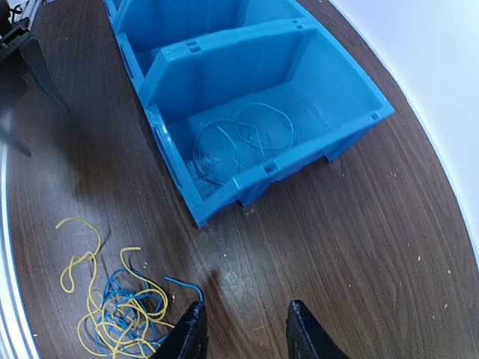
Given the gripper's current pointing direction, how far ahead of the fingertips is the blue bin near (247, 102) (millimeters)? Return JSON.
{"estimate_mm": 297}
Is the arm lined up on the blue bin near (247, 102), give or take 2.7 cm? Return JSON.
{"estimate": false}
